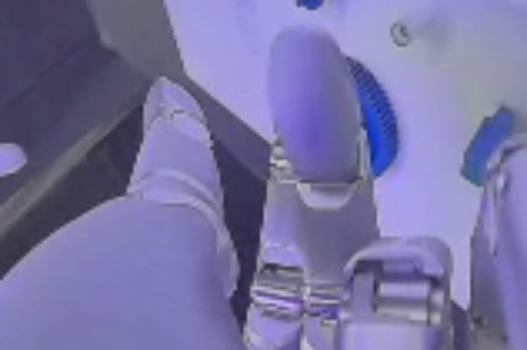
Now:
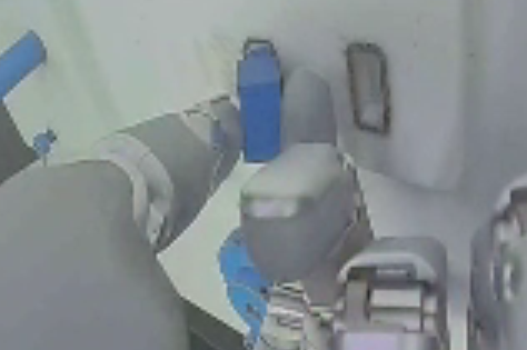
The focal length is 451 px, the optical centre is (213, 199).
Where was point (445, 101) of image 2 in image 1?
out of view
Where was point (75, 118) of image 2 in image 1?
out of view
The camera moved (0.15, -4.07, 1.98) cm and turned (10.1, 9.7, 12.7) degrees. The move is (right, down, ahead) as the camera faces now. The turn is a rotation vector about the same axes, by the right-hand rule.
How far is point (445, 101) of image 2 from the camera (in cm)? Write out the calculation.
In image 1: out of view, so can't triangulate
Depth ≈ 10.5 cm
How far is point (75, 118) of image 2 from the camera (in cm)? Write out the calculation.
In image 1: out of view, so can't triangulate
Depth ≈ 26.4 cm
